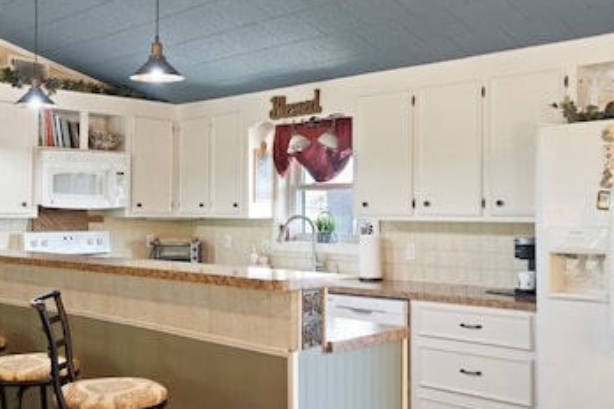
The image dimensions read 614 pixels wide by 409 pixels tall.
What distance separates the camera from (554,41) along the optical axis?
152 inches

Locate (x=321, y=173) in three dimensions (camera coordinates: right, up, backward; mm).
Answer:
(99, 219, -5105)

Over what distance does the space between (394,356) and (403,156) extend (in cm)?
196

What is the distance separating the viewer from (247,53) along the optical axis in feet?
15.4

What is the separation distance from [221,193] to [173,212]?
54 cm

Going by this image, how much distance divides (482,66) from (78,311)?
2.58 meters

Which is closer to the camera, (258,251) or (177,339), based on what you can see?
(177,339)

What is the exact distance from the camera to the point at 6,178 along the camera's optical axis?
15.7ft

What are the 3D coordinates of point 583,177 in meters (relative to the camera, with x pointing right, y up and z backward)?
(1.20, 0.12, -3.23)

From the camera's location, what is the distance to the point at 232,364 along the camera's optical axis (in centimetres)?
244

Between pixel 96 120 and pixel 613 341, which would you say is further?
pixel 96 120

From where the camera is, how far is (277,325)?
2316mm

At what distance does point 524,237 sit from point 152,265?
7.39ft

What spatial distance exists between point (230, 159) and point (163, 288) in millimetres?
2838

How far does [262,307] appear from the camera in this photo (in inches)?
92.9

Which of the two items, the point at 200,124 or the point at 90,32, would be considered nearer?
the point at 90,32

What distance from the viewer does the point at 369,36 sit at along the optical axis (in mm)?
4160

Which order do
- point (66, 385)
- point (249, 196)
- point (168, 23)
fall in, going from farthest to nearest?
1. point (249, 196)
2. point (168, 23)
3. point (66, 385)

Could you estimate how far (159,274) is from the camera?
8.37 feet

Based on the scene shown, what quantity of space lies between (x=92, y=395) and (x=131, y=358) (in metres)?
0.57

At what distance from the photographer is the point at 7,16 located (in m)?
4.70

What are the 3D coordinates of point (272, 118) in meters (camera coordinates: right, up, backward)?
(-0.26, 0.62, -5.18)

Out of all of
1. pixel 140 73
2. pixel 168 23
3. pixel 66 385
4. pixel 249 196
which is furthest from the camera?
pixel 249 196
